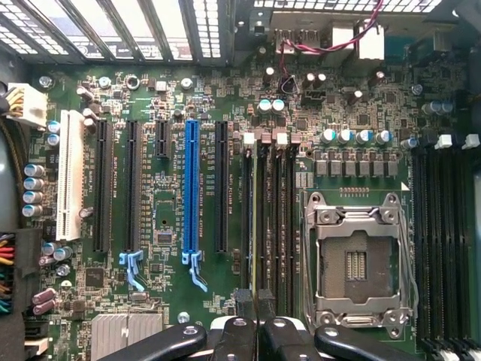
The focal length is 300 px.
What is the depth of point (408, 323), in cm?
20.9
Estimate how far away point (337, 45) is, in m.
0.19
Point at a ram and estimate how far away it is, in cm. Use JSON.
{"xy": [255, 218], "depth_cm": 20.4}
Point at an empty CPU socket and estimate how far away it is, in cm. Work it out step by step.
Pixel: (357, 263)
Opposite edges: (354, 207), (361, 326)
Size in the image = √((361 - 354)² + (326 - 207)²) = 119 px
Physical size ≈ 8.3 cm
Distance from the camera = focal length · physical size / size in the image = 300 · 8.3 / 119 = 20.9 cm
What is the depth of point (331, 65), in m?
0.22
